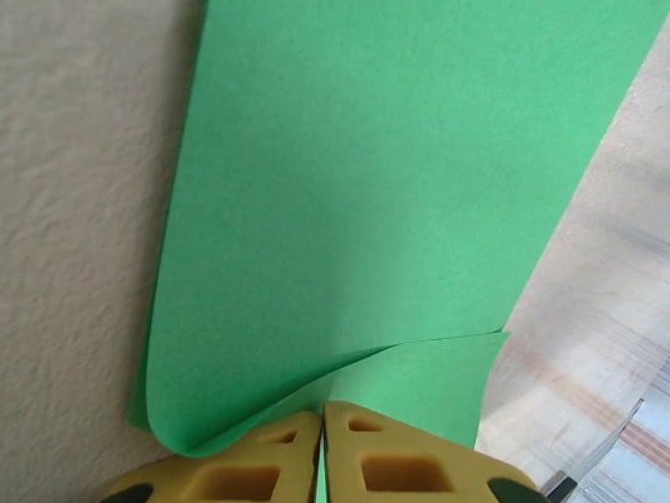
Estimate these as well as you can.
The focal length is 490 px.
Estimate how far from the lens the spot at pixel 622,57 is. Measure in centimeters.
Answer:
around 10 cm
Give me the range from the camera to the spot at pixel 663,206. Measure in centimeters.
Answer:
around 19 cm
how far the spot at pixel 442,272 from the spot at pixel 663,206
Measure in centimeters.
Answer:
around 14 cm
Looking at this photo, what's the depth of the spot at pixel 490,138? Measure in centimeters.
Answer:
around 8 cm
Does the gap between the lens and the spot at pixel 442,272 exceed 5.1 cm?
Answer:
yes
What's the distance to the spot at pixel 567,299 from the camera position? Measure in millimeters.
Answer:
around 168 mm
